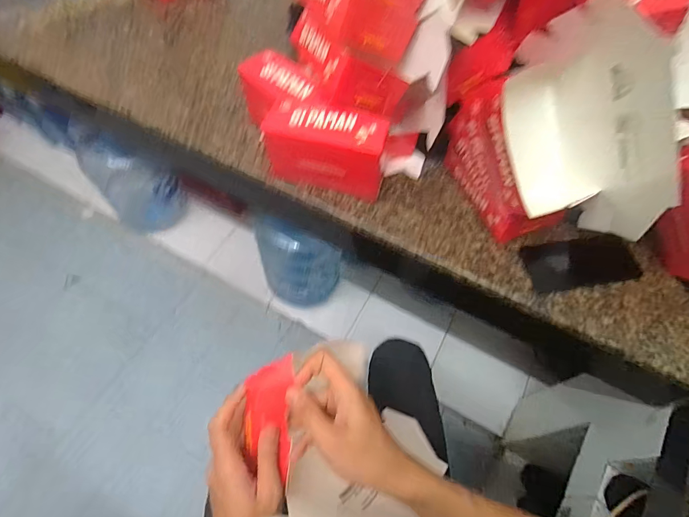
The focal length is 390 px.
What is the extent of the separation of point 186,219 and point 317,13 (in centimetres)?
115.6

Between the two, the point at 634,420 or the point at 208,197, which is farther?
the point at 208,197

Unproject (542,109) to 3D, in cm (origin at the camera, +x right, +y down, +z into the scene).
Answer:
(29.1, -21.9, 55.8)

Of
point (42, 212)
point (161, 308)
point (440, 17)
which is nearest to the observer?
point (440, 17)

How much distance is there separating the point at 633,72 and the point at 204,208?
1385 mm

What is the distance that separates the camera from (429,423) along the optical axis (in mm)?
694

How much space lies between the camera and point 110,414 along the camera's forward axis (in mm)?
1257

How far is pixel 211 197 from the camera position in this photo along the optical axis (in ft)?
4.891

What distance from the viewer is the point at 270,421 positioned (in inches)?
15.33

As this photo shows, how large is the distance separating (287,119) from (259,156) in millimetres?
137

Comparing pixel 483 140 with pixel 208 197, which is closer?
pixel 483 140

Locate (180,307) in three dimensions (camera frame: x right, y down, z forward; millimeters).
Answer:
(-606, 179, 1443)

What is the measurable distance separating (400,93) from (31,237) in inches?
66.18

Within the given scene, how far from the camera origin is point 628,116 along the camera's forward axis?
1.410 feet

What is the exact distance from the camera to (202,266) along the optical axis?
1.483 meters

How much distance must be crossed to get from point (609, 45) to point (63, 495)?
162.8 cm

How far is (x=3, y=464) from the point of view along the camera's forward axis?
1.210 m

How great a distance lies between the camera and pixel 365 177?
578mm

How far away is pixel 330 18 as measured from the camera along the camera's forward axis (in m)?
0.488

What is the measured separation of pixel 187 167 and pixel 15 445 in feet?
3.418

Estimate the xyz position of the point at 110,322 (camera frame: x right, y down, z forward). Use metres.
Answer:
(-0.842, 0.229, 1.411)

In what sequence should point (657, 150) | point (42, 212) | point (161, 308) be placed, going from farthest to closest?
point (42, 212)
point (161, 308)
point (657, 150)

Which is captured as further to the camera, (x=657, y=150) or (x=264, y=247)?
(x=264, y=247)
